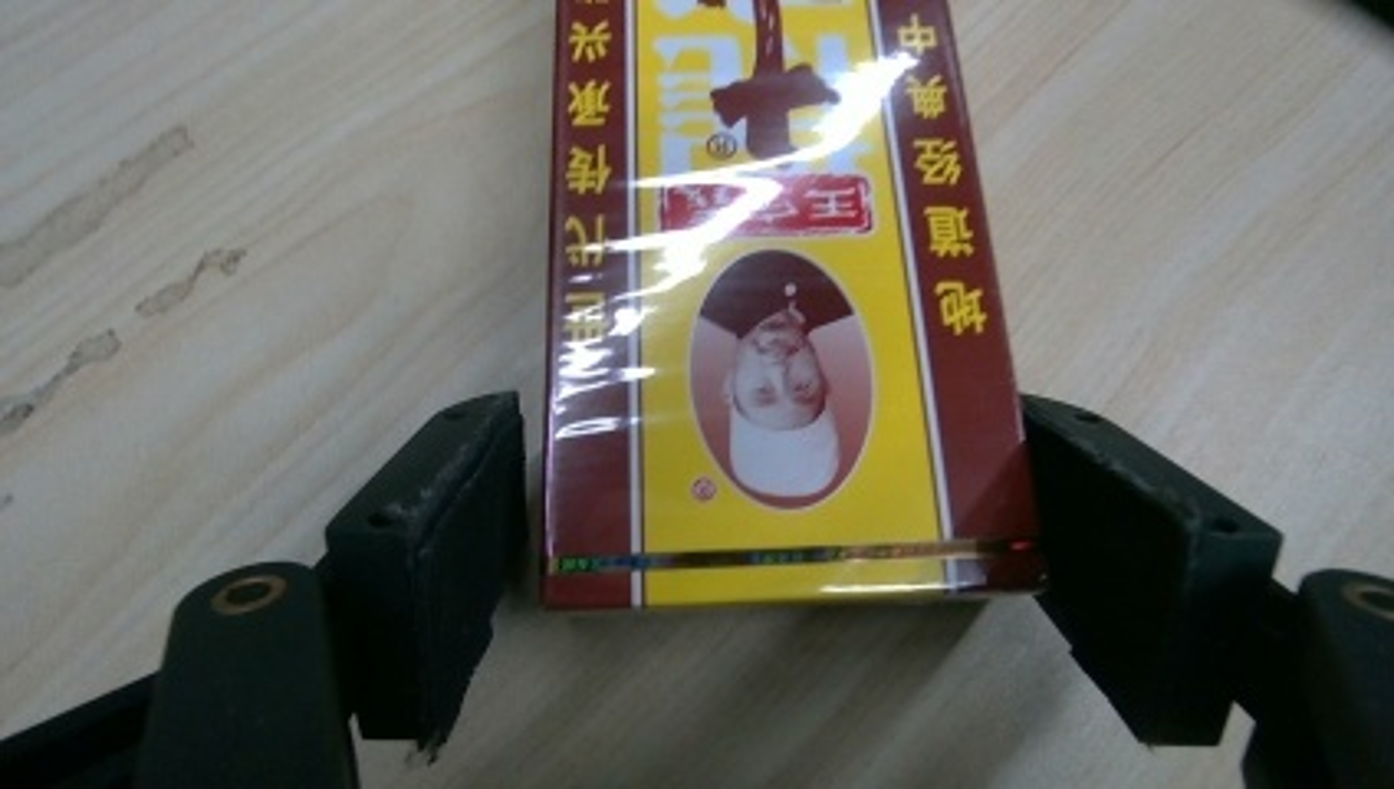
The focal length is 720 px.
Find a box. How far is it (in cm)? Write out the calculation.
Pixel: (787, 452)
Edge pixels: (550, 304), (997, 304)
Size in pixels = 997 - 550 = 447 px
True size ≈ 5.5 cm
Distance = focal length · true size / size in pixels = 720 · 5.5 / 447 = 8.9 cm
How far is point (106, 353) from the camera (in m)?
0.116
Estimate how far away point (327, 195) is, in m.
0.124
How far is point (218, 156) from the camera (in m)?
0.127
